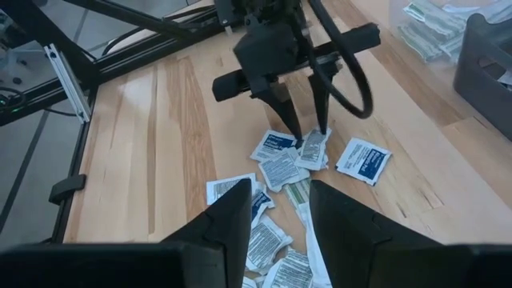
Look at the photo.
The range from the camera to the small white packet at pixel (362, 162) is 29 cm.
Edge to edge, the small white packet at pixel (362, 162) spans 4 cm.
